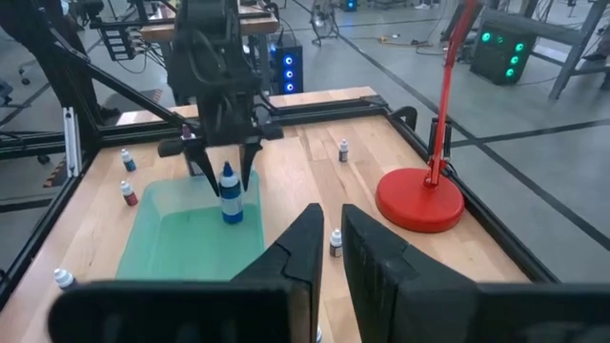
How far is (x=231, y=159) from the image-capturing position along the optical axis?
677 millimetres

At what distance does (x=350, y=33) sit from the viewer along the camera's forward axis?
502.8 centimetres

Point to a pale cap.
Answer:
(335, 235)

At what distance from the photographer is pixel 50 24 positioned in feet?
1.884

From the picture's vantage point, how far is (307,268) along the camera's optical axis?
64 mm

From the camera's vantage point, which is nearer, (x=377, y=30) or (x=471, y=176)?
(x=471, y=176)

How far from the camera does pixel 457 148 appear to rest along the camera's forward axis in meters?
2.410

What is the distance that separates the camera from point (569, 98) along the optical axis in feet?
10.134

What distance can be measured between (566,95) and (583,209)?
1.936 m

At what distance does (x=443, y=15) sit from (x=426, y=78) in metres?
2.619

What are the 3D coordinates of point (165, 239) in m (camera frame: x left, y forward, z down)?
(0.220, 0.498, 0.109)

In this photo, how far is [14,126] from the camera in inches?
100.78

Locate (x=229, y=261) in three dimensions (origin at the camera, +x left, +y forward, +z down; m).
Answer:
(0.108, 0.461, 0.133)

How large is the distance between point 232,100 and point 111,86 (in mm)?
426

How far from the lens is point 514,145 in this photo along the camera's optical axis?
7.990 ft

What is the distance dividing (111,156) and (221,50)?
0.486m

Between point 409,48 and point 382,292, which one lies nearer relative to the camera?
point 382,292

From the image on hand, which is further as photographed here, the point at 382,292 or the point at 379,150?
the point at 379,150
